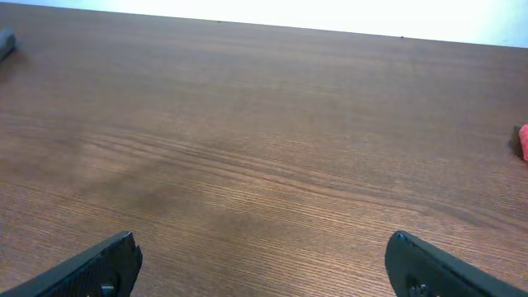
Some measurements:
**Question:** fingertips to the red garment at x=523, y=142 under 200 millimetres?
**Answer:** no

